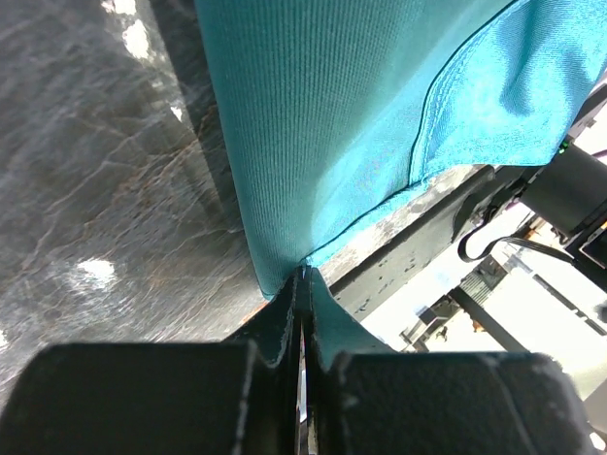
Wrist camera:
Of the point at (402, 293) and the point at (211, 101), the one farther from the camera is the point at (402, 293).
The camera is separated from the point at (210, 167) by 85 mm.
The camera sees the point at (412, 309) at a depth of 568 mm.
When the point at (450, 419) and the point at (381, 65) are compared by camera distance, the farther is the point at (381, 65).
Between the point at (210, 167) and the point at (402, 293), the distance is 344 mm.
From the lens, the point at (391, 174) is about 152 mm away.
